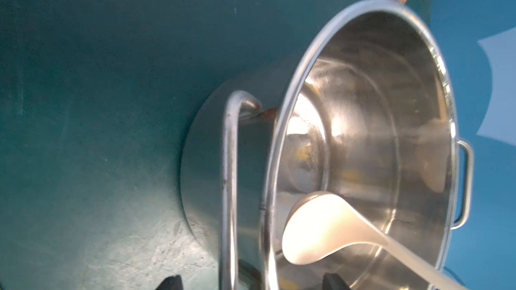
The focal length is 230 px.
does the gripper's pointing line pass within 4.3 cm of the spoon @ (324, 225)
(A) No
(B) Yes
A
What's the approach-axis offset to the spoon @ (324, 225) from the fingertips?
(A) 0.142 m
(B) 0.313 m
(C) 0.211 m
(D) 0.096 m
D
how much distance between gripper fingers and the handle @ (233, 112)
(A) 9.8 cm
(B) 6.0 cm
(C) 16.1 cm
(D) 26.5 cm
B
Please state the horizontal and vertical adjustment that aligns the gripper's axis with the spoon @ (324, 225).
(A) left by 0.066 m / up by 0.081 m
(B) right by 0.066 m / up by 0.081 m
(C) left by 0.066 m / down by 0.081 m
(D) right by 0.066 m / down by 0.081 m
D
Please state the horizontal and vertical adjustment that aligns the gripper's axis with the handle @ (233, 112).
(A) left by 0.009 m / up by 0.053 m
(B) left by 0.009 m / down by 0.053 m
A
